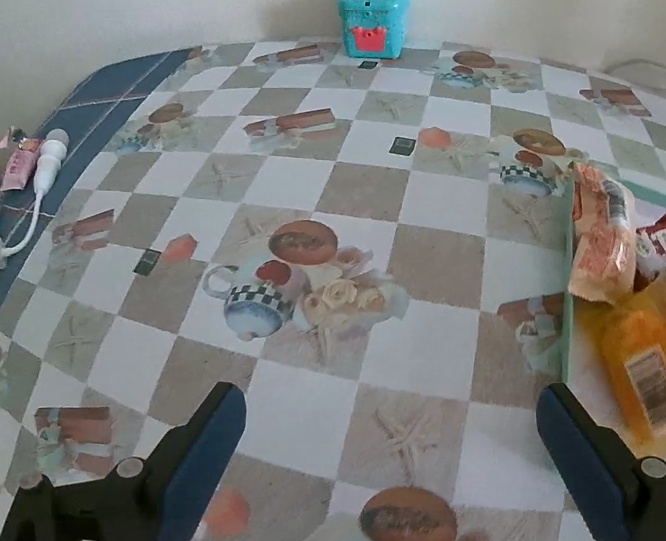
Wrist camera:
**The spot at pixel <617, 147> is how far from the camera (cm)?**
31.6 cm

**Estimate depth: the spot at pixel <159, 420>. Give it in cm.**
23.0 cm

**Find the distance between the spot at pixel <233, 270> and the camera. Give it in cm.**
28.8 cm

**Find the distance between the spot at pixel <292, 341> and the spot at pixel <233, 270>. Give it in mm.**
77 mm

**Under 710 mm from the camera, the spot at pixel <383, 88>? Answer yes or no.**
yes

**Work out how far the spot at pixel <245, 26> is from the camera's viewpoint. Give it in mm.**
520 mm

